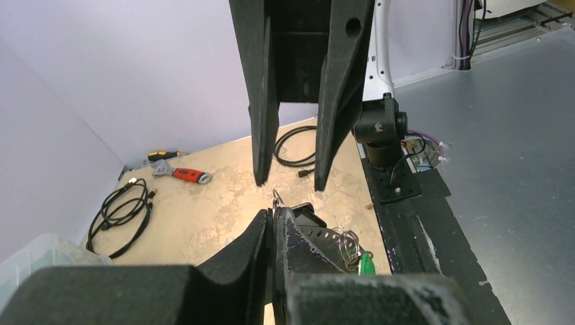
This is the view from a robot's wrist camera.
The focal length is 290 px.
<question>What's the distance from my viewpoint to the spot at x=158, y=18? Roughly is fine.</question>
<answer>Roughly 66 centimetres from the viewpoint.</answer>
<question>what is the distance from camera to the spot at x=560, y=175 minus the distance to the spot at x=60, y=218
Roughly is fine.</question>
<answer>Estimated -28 centimetres.</answer>
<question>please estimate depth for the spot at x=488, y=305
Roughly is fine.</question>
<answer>It's roughly 35 centimetres from the lens.</answer>
